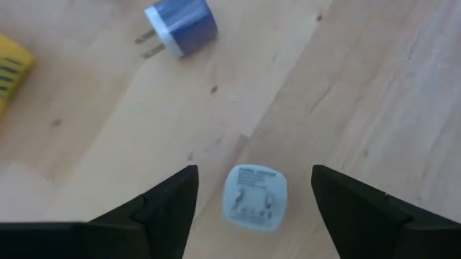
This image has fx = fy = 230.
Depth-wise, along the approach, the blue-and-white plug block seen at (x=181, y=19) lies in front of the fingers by 0.048 metres.
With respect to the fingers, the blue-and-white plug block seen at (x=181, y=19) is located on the left.
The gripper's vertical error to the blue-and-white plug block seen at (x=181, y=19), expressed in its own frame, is 0.071 metres up.
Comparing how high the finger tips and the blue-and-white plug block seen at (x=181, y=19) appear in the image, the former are lower.
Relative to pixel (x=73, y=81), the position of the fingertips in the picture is lower.
